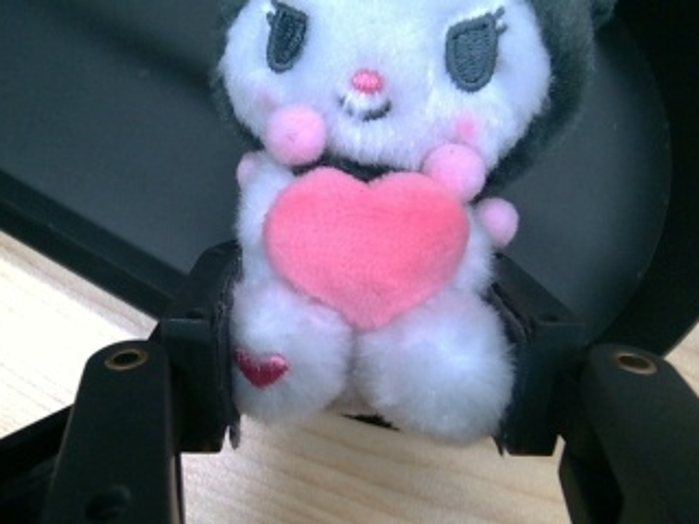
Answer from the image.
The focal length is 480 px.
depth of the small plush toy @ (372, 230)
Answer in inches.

2.6

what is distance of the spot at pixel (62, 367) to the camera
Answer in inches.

5.4

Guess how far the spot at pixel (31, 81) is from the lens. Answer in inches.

5.6

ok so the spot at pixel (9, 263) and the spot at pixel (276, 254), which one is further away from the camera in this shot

spot at pixel (9, 263)

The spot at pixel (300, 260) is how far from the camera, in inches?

2.7

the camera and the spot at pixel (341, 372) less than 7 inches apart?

yes

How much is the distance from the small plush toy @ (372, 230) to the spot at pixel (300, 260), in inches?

0.4

